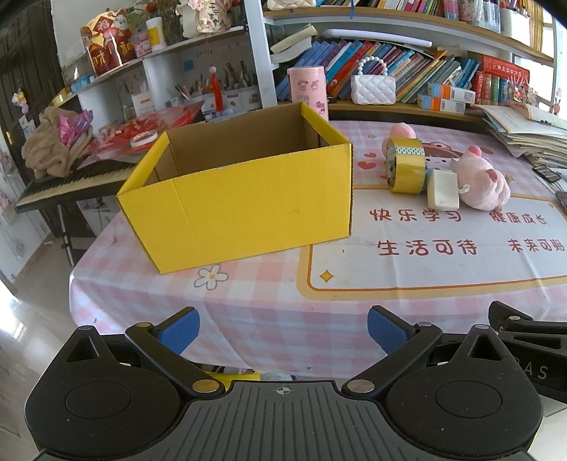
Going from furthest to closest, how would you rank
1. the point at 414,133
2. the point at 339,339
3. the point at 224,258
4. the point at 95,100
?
the point at 95,100 → the point at 414,133 → the point at 224,258 → the point at 339,339

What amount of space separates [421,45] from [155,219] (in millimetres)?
805

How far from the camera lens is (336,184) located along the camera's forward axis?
267mm

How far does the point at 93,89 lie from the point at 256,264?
1.160 metres

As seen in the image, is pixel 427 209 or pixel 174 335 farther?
pixel 427 209

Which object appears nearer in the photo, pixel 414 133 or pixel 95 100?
pixel 414 133

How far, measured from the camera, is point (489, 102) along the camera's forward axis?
1.982 feet

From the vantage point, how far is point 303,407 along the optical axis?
0.053 metres

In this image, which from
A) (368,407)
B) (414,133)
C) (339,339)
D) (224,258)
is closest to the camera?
(368,407)

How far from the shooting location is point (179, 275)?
0.300 meters

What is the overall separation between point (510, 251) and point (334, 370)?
28.7 centimetres

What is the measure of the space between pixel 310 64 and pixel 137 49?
61.3 cm

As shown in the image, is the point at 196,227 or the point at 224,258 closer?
the point at 196,227

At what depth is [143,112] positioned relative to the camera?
0.802 meters

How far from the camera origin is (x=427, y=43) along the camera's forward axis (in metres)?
0.509

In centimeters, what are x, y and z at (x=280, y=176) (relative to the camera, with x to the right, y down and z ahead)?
(-0.4, -6.6, 25.2)

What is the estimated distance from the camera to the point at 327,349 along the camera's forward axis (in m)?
0.281

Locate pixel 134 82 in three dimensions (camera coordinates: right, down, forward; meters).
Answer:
(-0.687, -0.745, 0.900)

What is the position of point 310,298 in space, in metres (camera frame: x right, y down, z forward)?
(0.026, 0.053, 0.257)

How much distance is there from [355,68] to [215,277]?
0.671m

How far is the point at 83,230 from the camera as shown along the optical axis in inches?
63.23

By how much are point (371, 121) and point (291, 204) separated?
520mm

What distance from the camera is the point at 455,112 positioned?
1.921 feet
